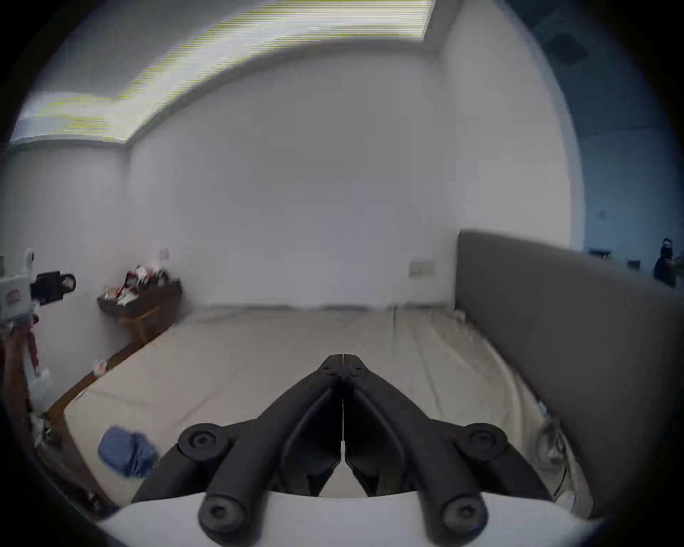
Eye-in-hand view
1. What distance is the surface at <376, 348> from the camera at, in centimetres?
88.8
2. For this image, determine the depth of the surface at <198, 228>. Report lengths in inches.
52.2
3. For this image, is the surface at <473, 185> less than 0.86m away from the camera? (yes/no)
No.
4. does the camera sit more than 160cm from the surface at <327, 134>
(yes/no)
No.
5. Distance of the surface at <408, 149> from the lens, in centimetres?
107.4
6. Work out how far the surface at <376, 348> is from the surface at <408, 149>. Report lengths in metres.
1.168
